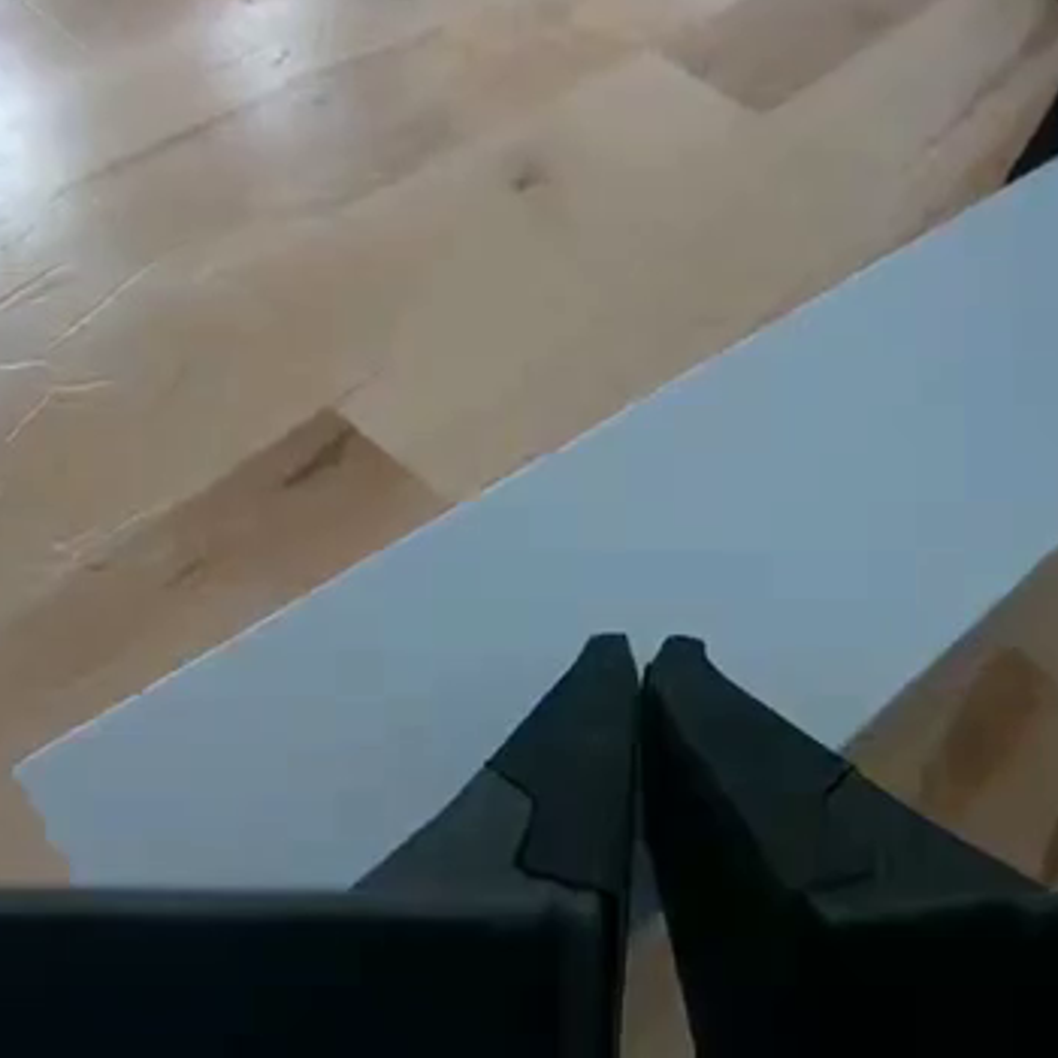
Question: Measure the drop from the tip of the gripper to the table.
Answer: About 58 mm

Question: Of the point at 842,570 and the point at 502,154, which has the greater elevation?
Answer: The point at 842,570

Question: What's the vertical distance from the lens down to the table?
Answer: About 155 mm

